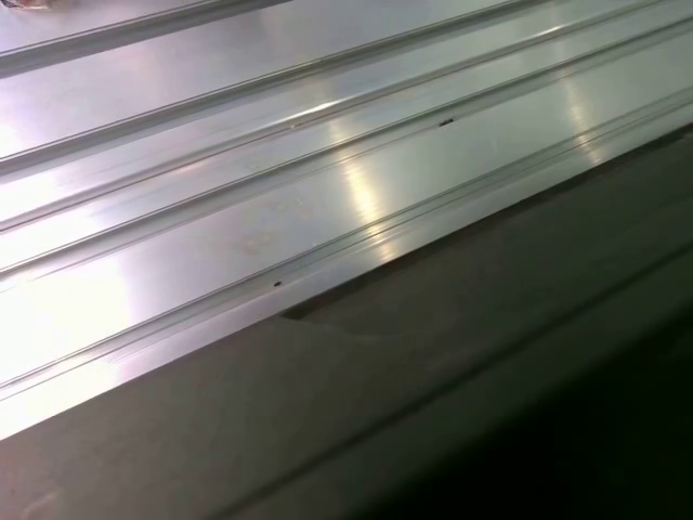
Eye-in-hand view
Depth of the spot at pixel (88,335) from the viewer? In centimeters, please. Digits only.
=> 16.7
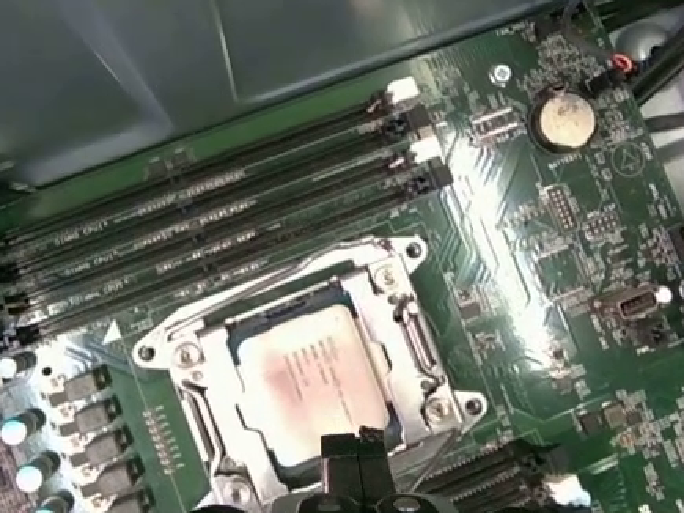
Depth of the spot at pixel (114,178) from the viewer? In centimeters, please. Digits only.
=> 20.2
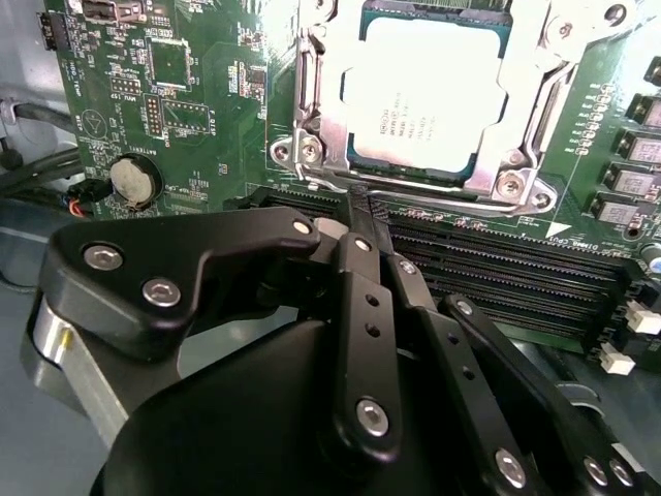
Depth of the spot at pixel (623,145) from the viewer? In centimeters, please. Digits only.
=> 12.4
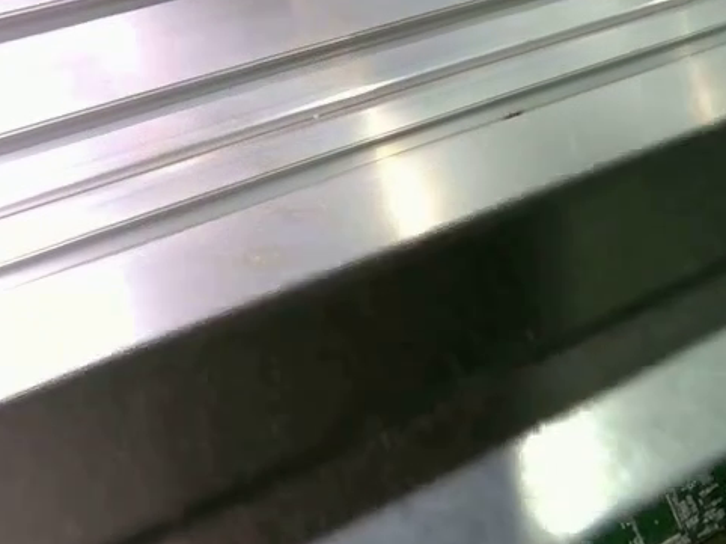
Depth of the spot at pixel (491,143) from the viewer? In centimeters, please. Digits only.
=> 23.0
